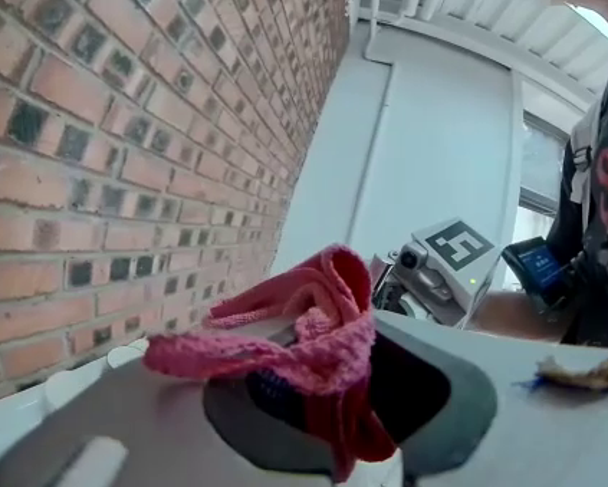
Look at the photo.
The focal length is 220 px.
Along the camera's viewing axis, the surface at (219, 180) is 591mm out.
The surface at (515, 68) appears at a camera distance of 787mm.
The surface at (219, 180) lies at a distance from the surface at (463, 115) of about 1485mm.
